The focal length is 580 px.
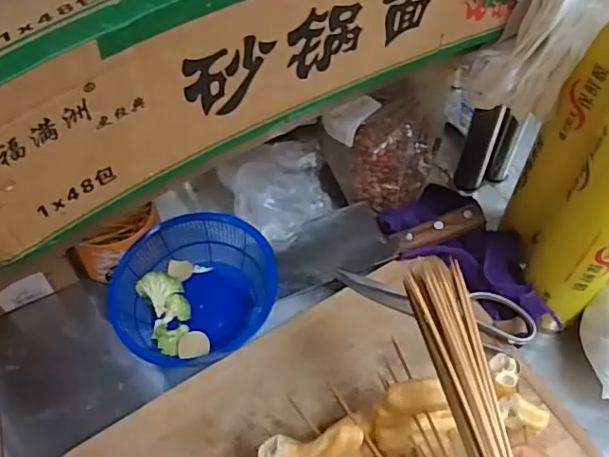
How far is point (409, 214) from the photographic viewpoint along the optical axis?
666 mm

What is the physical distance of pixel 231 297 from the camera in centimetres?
64.0

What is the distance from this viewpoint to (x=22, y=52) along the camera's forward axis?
0.261 metres

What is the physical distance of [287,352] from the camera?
0.583m

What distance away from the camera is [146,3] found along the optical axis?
0.278m

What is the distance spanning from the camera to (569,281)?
0.554 metres

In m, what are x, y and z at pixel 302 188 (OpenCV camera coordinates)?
(-0.003, -0.048, 0.714)

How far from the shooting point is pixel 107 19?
0.895 ft

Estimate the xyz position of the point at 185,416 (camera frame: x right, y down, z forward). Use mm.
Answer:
(-121, 183, 549)

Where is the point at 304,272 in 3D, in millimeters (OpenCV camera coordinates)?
(0, 50, 662)

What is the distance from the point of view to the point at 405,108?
0.656 m

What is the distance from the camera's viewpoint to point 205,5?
0.289 meters
